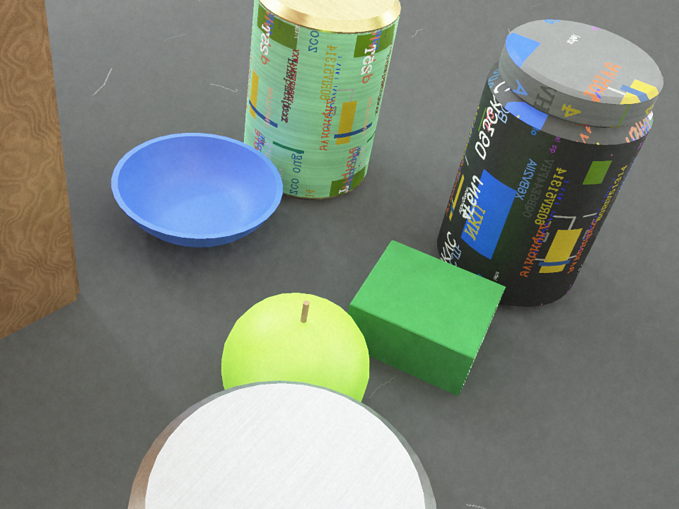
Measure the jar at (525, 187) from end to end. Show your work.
Real size ≈ 12.9 cm
Edge pixels: (482, 276), (604, 29)
Apparent size = √((604 − 482)² + (276 − 29)²) = 275 px
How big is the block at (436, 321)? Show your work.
Real size ≈ 5.9 cm
Edge pixels: (360, 288), (481, 341)
Apparent size = √((481 − 360)² + (341 − 288)²) = 132 px
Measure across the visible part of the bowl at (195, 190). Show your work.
Real size ≈ 8.5 cm
Edge pixels: (112, 190), (282, 190)
Apparent size = 282 − 112 = 170 px
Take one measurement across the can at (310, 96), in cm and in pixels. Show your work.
Real size ≈ 7.1 cm
Edge pixels: (248, 92), (380, 102)
Apparent size = √((380 − 248)² + (102 − 92)²) = 132 px
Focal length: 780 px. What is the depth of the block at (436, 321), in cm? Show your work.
Distance = focal length × real size / apparent size = 780 × 5.9 / 132 = 34.9 cm
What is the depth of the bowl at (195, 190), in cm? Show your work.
Distance = focal length × real size / apparent size = 780 × 8.5 / 170 = 39.0 cm
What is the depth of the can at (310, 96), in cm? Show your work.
Distance = focal length × real size / apparent size = 780 × 7.1 / 132 = 42.0 cm
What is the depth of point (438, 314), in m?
0.349
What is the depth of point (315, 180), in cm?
42.5
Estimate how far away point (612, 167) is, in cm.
33.7
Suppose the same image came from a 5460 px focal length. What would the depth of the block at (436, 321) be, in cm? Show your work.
Distance = focal length × real size / apparent size = 5460 × 5.9 / 132 = 244.0 cm
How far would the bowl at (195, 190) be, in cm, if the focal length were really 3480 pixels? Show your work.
Distance = focal length × real size / apparent size = 3480 × 8.5 / 170 = 174.0 cm
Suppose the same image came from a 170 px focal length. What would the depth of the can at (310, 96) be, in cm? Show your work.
Distance = focal length × real size / apparent size = 170 × 7.1 / 132 = 9.1 cm
